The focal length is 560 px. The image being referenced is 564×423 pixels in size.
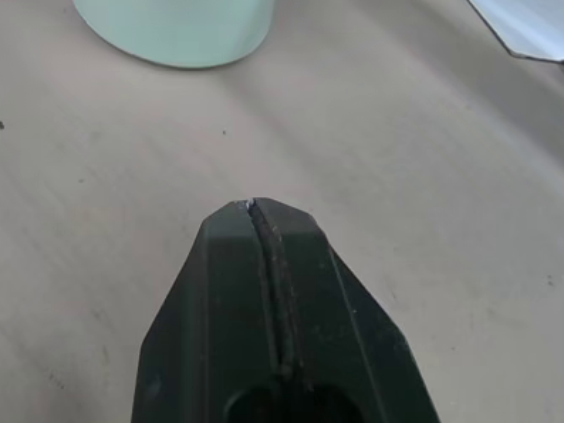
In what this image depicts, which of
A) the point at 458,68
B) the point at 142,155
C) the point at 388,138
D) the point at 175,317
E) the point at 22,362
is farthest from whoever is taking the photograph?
the point at 458,68

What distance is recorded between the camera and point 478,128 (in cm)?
25.0

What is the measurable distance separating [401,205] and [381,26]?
11.8 cm

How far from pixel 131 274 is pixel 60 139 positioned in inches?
1.96

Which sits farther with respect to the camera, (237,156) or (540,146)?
(540,146)

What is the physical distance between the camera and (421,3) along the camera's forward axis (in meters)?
0.31

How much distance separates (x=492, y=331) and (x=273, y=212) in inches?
4.71

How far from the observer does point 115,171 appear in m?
0.16

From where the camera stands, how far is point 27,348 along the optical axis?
0.12 metres

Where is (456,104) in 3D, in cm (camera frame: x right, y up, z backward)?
(7.7, 4.8, -25.6)

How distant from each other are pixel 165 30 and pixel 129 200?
68 millimetres

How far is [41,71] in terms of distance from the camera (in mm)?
176

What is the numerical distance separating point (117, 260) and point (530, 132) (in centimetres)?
20.1

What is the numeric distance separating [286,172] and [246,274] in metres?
0.12

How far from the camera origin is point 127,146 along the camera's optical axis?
0.17m

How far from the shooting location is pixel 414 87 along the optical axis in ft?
0.83

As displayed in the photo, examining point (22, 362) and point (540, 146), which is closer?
point (22, 362)

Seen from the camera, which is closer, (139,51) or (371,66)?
(139,51)

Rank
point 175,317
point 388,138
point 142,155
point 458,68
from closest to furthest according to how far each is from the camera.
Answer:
point 175,317
point 142,155
point 388,138
point 458,68

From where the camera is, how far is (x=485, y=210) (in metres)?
0.22

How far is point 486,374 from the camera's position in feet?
0.55

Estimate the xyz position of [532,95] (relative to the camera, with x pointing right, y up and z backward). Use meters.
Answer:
(0.123, 0.058, -0.289)

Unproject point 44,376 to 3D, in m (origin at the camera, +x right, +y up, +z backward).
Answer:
(-0.052, -0.036, -0.120)
